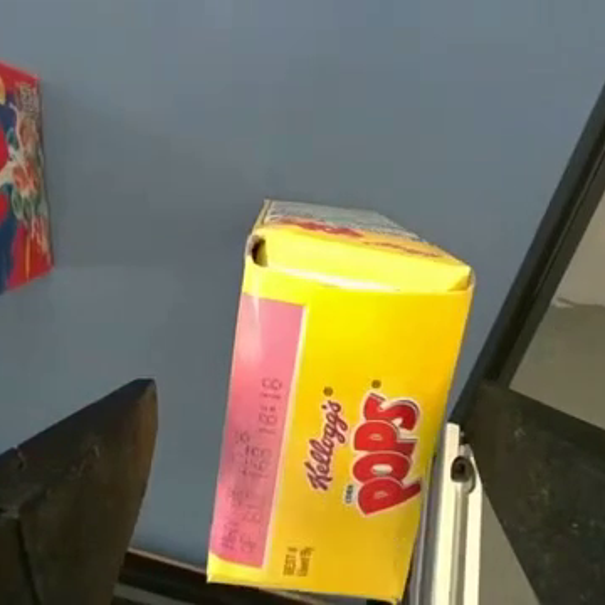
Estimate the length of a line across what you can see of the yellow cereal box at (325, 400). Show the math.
Actual span: about 3.8 cm
Opposite edges: (230, 388), (442, 415)
Span in pixels = sqrt((442 - 230)^2 + (415 - 388)^2) = 214 px
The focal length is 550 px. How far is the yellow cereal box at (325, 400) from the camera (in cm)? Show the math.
Distance from the camera = focal length * actual span / span in pixels = 550 * 3.8 / 214 = 9.8 cm
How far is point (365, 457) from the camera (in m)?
0.099
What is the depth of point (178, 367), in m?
0.226
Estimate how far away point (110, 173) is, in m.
0.204
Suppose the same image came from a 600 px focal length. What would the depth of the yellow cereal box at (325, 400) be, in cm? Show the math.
Distance from the camera = focal length * actual span / span in pixels = 600 * 3.8 / 214 = 10.7 cm
